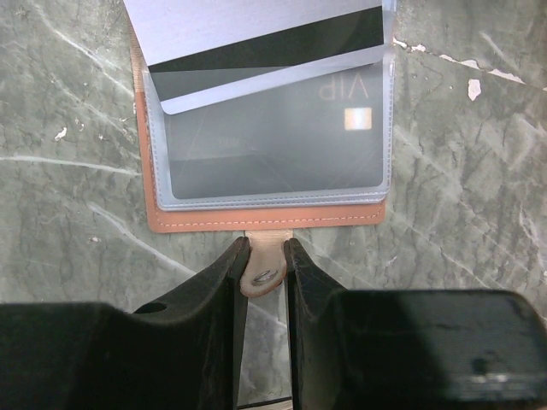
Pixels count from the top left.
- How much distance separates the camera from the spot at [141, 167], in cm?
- 14.1 cm from the camera.
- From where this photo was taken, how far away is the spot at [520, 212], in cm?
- It's about 16.3 cm away.
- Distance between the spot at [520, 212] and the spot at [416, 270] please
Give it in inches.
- That's roughly 2.3 in.
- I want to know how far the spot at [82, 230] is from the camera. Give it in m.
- 0.144 m, roughly.
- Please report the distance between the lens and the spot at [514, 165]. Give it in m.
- 0.157 m, roughly.
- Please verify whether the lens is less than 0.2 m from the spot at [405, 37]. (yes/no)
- yes
